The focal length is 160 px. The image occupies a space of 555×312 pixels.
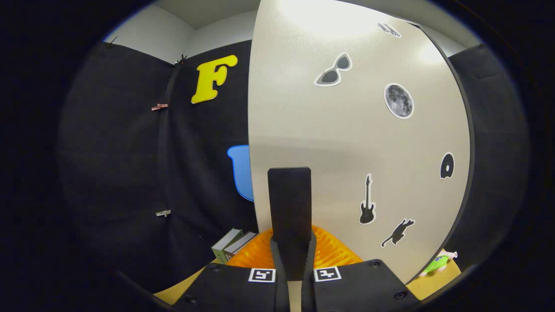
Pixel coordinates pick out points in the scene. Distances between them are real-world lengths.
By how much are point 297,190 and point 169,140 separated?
0.93 meters

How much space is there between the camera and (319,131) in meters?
0.15

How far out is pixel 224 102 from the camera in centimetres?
76.5

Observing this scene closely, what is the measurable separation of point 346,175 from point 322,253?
9.0cm

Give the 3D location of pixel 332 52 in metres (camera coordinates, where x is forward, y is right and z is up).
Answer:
(0.139, 0.060, 0.134)

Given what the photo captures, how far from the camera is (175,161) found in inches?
30.57

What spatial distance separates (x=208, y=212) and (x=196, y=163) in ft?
1.02

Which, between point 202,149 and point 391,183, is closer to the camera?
point 391,183

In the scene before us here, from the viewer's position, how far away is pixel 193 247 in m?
0.78

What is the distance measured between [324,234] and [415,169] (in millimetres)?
139

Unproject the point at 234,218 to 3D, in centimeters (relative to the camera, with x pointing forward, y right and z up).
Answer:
(79.1, -24.1, -38.2)

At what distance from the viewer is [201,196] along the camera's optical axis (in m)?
0.78

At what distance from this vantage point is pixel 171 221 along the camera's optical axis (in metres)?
0.77

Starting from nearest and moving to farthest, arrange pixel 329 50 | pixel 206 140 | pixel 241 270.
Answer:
pixel 241 270, pixel 329 50, pixel 206 140

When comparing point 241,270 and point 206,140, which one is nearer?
point 241,270

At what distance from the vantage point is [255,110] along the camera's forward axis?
15.2 centimetres

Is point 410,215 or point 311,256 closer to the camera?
point 311,256

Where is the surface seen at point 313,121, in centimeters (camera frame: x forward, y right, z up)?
(14.8, 3.5, 3.8)

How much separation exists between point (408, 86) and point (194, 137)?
892 mm

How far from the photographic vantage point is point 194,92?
0.78 metres

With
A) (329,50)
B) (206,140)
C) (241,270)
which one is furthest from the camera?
(206,140)

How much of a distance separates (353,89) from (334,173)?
102 millimetres

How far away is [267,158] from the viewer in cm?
15.3
